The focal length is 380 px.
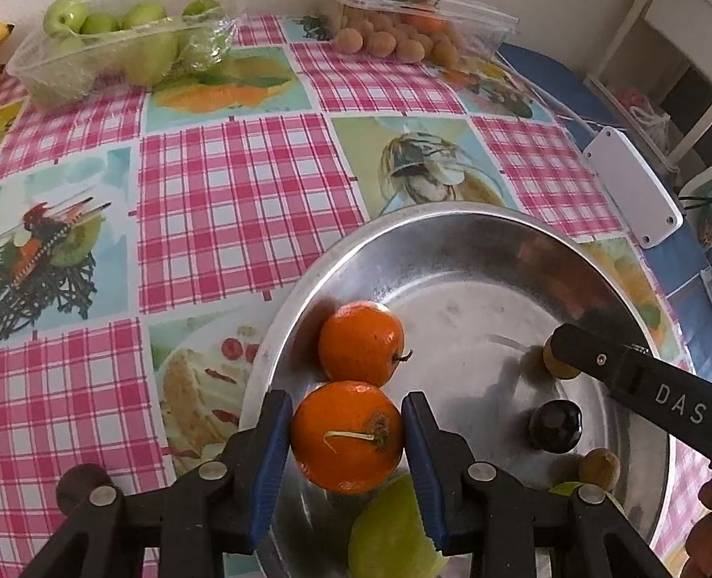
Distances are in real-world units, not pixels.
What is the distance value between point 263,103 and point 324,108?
0.043 m

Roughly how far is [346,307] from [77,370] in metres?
0.128

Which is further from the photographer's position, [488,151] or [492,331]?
[488,151]

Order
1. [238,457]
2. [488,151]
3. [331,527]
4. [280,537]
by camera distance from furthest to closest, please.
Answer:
1. [488,151]
2. [331,527]
3. [280,537]
4. [238,457]

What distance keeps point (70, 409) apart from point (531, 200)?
1.029ft

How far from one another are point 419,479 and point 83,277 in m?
0.179

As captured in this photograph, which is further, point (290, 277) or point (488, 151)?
point (488, 151)

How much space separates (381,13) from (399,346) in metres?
0.274

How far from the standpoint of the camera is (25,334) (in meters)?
0.133

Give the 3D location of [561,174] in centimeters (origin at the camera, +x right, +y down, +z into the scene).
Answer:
(17.9, -10.0, 28.0)

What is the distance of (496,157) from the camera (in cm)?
26.4

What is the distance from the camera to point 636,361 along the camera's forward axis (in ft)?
0.330

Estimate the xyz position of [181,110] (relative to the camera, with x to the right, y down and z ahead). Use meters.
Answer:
(-0.119, -0.124, 0.216)

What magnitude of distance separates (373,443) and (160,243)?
5.71 inches

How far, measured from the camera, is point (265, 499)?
7.3 centimetres

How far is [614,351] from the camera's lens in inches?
5.22

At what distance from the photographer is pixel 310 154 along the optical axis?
0.722 feet

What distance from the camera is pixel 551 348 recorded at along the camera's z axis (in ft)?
0.578

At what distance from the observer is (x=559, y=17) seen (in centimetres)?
39.1

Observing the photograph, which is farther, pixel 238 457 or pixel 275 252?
pixel 275 252

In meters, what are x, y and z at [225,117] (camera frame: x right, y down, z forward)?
(-0.086, -0.116, 0.220)

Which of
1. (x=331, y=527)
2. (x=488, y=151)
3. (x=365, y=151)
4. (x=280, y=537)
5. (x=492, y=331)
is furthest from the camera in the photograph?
(x=488, y=151)

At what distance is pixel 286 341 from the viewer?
0.132 meters
